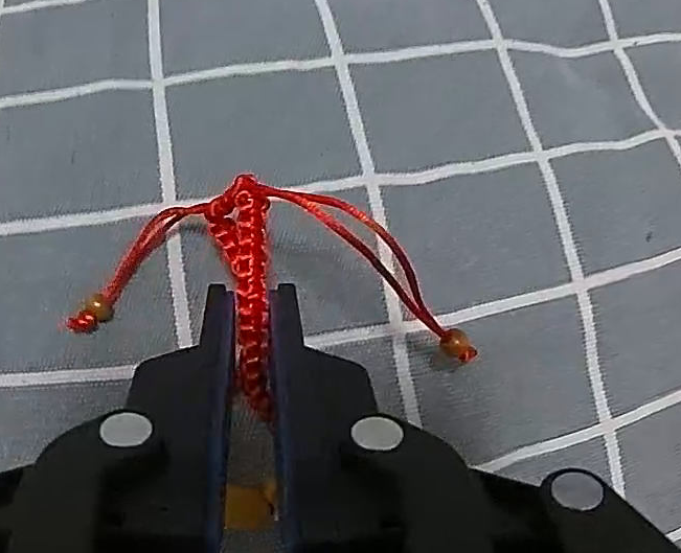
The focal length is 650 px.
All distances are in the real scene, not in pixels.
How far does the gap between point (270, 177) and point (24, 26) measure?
8.8 cm

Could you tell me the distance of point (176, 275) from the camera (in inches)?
5.64

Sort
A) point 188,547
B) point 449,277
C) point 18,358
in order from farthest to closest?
point 449,277, point 18,358, point 188,547

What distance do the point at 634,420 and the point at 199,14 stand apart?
0.162m

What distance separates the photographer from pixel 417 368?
0.477 ft

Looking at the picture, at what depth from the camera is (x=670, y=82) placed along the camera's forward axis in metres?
0.184

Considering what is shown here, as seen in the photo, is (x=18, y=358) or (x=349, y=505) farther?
(x=18, y=358)

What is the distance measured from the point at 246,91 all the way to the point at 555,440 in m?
0.118

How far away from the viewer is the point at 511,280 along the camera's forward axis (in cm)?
15.5

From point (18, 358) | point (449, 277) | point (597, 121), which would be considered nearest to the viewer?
point (18, 358)

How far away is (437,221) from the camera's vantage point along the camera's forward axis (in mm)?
157

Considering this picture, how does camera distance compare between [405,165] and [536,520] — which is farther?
[405,165]

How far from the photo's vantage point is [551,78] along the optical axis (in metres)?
0.177

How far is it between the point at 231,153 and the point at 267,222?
0.020 m

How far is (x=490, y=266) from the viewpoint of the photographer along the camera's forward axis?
156 mm

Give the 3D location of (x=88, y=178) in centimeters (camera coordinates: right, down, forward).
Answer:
(-6.1, -2.3, 14.8)

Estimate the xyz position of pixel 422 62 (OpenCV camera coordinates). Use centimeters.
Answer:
(2.4, -5.9, 17.2)

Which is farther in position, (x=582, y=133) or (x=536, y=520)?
(x=582, y=133)

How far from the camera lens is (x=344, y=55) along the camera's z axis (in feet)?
0.555

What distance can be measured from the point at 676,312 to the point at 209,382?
129 mm

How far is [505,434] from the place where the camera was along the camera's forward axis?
0.145 meters

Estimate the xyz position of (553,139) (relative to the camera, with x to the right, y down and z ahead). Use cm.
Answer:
(6.0, -3.6, 17.0)

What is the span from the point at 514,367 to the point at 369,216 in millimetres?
50
